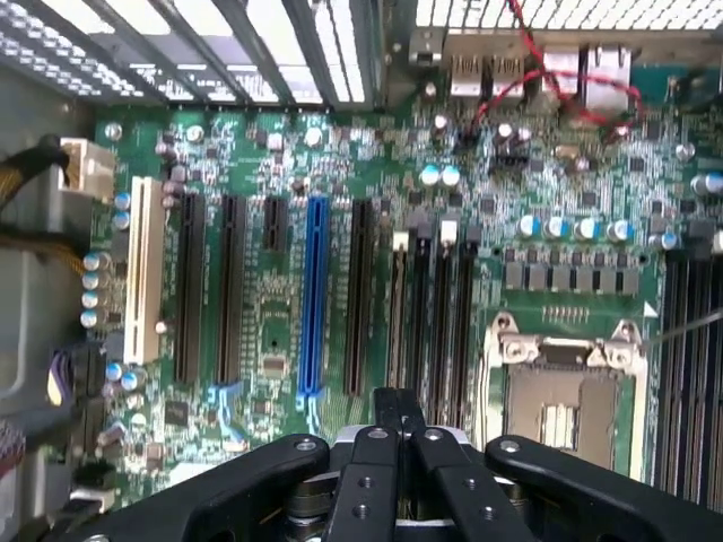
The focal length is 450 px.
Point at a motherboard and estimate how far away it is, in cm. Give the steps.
Pixel: (289, 262)
Endpoints: (84, 299), (664, 273)
Size in pixels = √((664 − 84)² + (299 − 273)²) = 581 px
Real size ≈ 27.2 cm
Depth = focal length × real size / size in pixels = 450 × 27.2 / 581 = 21.1 cm
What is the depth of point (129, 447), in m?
0.219
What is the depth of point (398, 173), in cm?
21.1
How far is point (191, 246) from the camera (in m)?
0.210
